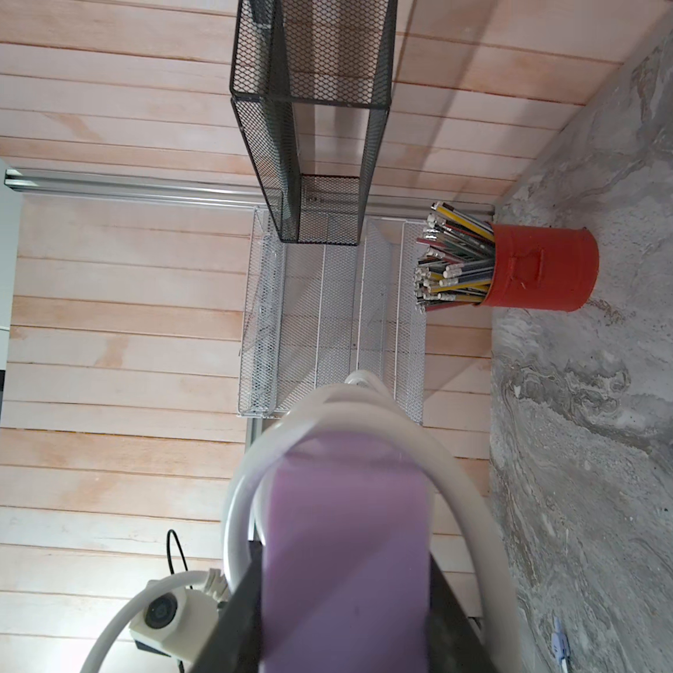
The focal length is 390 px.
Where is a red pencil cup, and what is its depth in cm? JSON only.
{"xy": [545, 266], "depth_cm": 42.8}
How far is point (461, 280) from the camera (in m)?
0.42
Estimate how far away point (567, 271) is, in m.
0.43
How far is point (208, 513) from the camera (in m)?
0.73
